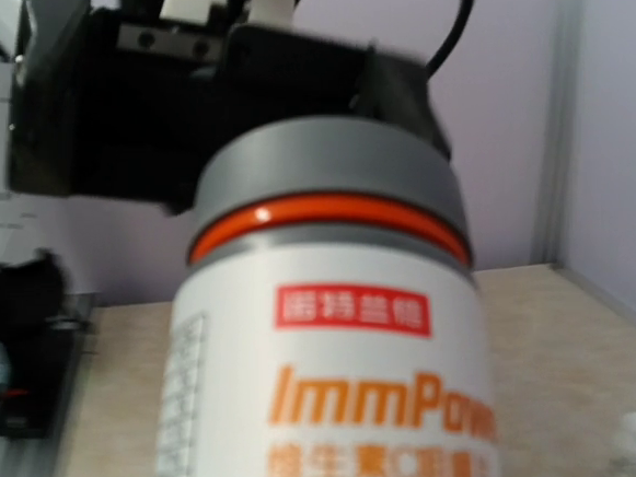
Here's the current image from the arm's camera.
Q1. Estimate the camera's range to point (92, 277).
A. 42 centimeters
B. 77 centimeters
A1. B.

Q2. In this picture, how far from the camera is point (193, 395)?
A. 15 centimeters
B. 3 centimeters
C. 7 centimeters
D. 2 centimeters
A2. C.

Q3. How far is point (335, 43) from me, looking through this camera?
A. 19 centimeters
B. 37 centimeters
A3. A.

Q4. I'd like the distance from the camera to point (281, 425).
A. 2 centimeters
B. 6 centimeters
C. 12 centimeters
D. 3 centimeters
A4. B.

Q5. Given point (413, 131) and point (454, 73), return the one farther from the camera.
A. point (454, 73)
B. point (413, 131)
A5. A.

